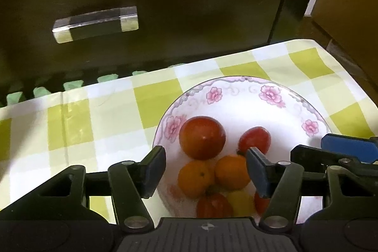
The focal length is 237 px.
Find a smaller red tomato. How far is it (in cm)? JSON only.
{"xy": [254, 140], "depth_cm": 21.9}
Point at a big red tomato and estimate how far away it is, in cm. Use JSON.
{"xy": [203, 141], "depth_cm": 19.8}
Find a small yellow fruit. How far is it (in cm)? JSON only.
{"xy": [241, 201], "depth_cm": 18.2}
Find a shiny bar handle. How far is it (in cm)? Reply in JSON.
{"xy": [95, 27], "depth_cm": 20.9}
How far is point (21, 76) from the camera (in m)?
0.227
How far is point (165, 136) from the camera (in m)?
0.212
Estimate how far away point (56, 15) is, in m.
0.195
